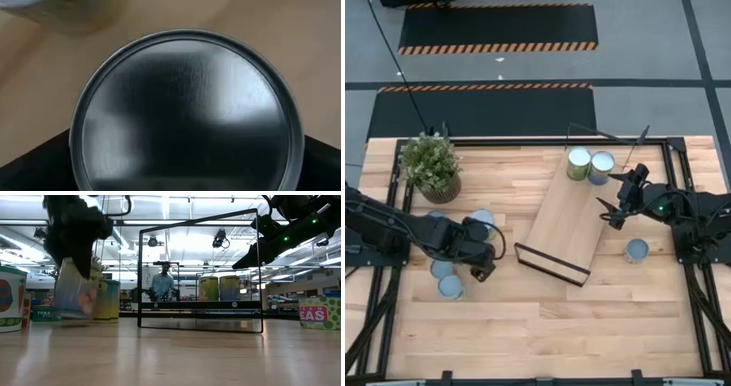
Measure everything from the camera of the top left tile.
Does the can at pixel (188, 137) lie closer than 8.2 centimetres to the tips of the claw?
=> Yes
